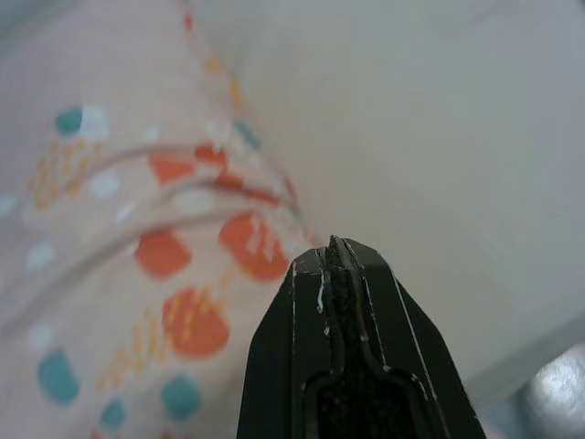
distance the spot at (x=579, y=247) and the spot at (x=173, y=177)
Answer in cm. 22.9
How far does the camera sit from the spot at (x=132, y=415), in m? 0.131
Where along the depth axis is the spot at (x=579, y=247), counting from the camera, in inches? 8.2
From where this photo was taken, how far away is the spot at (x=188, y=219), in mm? 160
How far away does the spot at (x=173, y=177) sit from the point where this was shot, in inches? 6.6
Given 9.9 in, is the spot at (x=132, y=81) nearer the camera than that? yes
